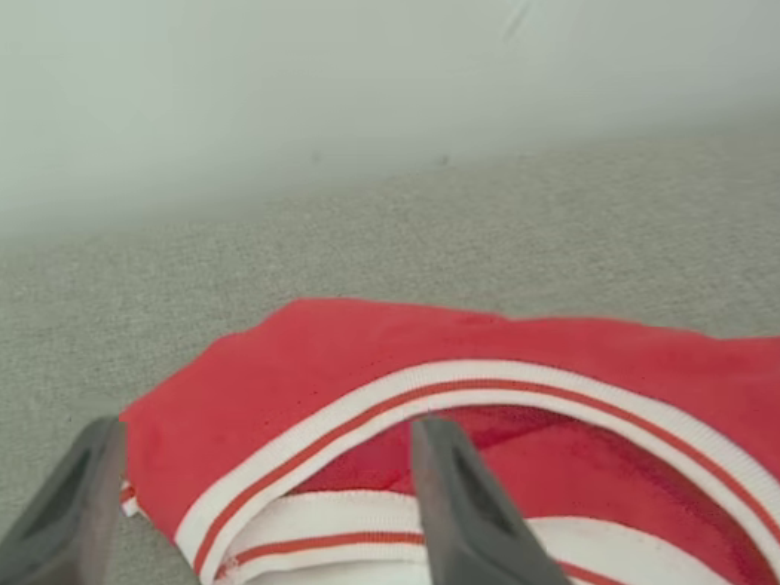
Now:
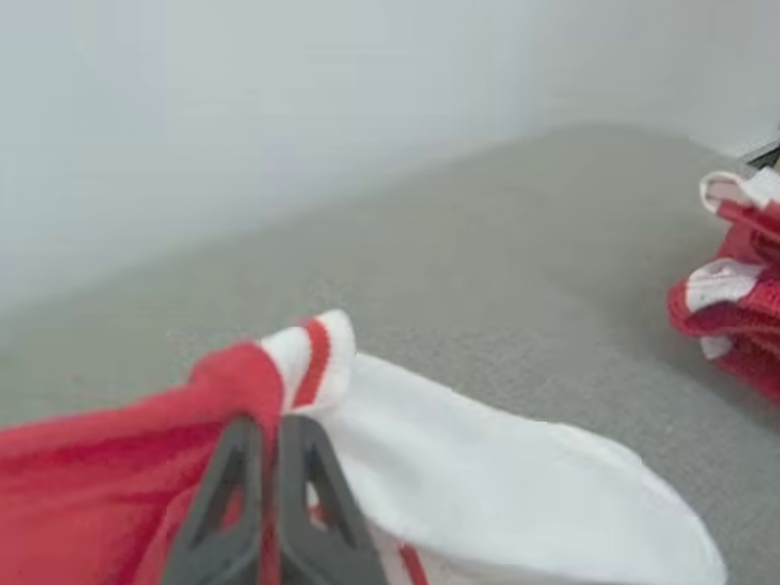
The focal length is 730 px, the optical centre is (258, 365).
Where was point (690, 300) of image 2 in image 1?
out of view
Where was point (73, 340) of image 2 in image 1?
[642, 186]
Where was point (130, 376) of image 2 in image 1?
[719, 235]
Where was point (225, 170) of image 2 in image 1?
[752, 30]
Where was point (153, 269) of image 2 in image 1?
[712, 127]
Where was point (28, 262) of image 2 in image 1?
[526, 97]
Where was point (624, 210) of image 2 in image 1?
out of view
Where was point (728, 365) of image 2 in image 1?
out of view
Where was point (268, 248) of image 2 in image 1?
out of view
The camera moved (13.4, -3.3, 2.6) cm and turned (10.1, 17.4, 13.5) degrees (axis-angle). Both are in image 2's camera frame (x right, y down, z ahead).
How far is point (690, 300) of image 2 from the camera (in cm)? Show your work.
Match in image 1: out of view, so can't triangulate
Depth ≈ 29.1 cm
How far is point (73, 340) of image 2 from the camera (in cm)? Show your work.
Match in image 1: (642, 186)
Lens distortion: small
Without the rotation = (642, 186) rotated by (-10.1, -17.4, -13.5) degrees = (355, 279)
Shift in x = 355 - 73 = 282 px
Pixels from centre = 355 - 258 = 97 px
Depth = (focal length · move right - pixels from centre · move ahead) / shift = (730 · 13.4 - 97 · 2.6) / 282 = (9782 - 252.2) / 282 = 9529.8 / 282 = 33.8 cm
